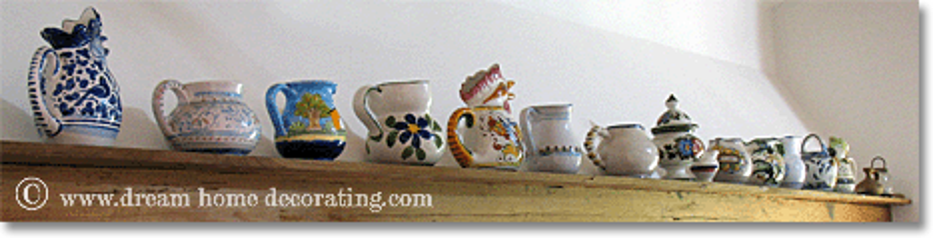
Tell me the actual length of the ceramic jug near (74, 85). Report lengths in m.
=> 0.21 m
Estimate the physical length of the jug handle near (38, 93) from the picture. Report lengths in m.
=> 0.14 m
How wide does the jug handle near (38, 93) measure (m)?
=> 0.02 m
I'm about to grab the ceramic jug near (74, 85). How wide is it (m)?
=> 0.15 m
